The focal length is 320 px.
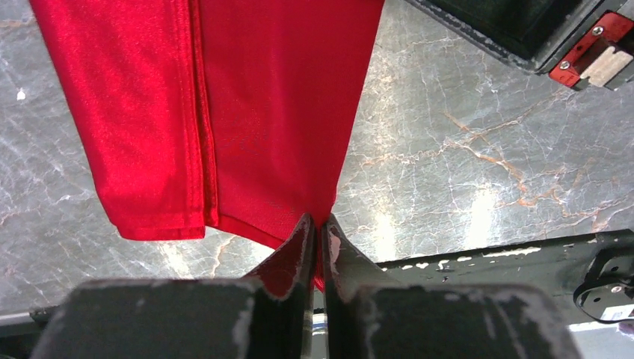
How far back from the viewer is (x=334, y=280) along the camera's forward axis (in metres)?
0.08

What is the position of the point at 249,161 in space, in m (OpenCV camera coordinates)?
(-0.042, -0.011, 0.186)

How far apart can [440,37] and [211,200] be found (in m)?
0.16

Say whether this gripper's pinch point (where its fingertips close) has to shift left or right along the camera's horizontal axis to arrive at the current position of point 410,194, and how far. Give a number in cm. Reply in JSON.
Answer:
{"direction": "right", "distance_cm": 6.2}

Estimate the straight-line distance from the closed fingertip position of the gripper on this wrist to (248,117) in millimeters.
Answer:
69

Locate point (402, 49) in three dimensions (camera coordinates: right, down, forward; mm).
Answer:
(42, -68, 166)

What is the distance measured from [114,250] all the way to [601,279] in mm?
388

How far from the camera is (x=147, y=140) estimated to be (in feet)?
0.58

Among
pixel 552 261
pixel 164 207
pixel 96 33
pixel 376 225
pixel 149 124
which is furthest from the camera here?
pixel 552 261

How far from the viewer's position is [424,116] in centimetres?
18.8

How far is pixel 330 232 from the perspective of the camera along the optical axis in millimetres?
115

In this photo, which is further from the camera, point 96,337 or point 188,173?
point 188,173

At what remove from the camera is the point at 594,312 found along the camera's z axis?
0.29 metres

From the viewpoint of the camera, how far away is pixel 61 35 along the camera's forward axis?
0.480ft

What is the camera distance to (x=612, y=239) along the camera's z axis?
0.842 feet

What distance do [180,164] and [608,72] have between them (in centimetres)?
19.0

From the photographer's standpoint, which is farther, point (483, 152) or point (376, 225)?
point (376, 225)

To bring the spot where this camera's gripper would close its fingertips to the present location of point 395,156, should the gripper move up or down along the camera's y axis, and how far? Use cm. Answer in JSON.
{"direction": "up", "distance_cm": 3.3}

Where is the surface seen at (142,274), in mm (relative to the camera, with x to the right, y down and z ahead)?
(-135, 71, 241)

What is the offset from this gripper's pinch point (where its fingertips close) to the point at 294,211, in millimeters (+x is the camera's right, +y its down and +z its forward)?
(-15, 1, 52)

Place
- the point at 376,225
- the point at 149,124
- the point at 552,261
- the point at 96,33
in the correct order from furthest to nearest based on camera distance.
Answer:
the point at 552,261
the point at 376,225
the point at 149,124
the point at 96,33

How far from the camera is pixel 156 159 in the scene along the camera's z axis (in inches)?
7.24

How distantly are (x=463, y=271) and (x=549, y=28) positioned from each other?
216mm

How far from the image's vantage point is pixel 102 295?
3.3cm

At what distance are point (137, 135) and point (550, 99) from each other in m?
0.24

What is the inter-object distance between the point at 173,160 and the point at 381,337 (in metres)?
0.18

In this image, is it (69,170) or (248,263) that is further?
(248,263)
